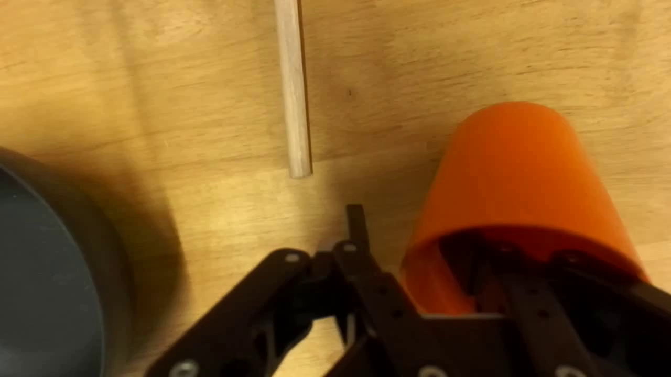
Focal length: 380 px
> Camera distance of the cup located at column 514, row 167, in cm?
Around 13.6 cm
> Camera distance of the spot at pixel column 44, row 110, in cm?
Around 21.5 cm
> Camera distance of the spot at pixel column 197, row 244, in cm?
Around 22.0 cm
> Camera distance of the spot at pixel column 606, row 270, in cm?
Around 11.2 cm
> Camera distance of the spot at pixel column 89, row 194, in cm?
Around 21.9 cm
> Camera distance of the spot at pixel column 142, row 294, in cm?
Around 22.5 cm
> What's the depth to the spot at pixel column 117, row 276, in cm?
Around 17.7 cm
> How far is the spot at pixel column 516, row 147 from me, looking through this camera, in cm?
Around 14.6 cm
